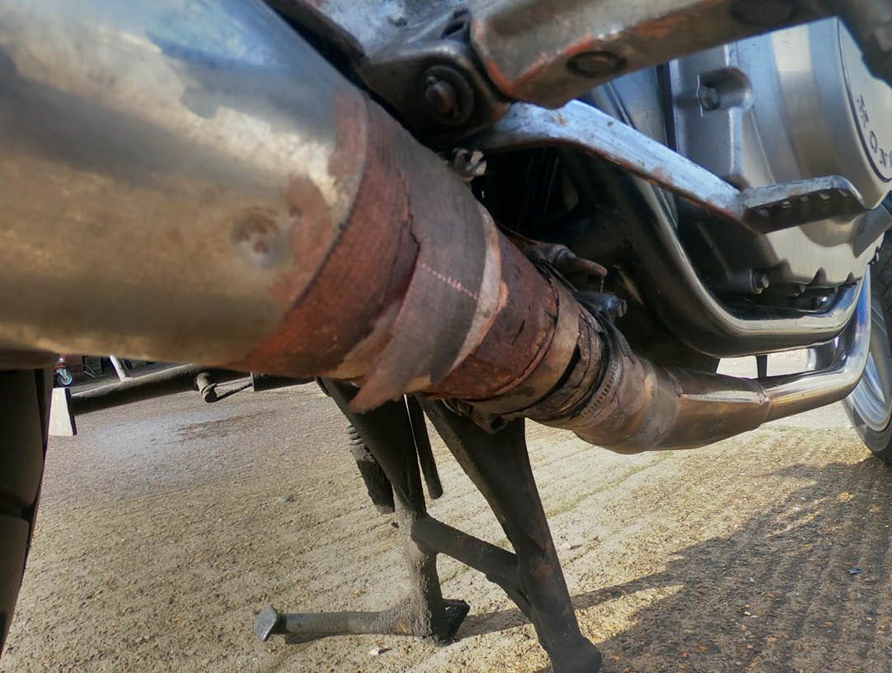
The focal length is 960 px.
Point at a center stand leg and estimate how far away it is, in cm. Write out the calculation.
Position in the image: (420, 559)
Endpoints: (379, 632), (393, 402)
Span in the image = √((393 − 379)² + (632 − 402)²) = 230 px
True span ≈ 14.5 cm
Depth = focal length × true span / span in the image = 960 × 14.5 / 230 = 60.5 cm
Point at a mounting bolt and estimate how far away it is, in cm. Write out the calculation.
Position in the image: (595, 64)
Endpoints: (566, 65), (624, 63)
Span in the image = √((624 − 566)² + (65 − 63)²) = 58 px
True span ≈ 1.8 cm
Depth = focal length × true span / span in the image = 960 × 1.8 / 58 = 29.8 cm
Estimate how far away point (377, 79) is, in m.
0.31
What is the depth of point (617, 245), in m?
0.44
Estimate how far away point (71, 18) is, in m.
0.24
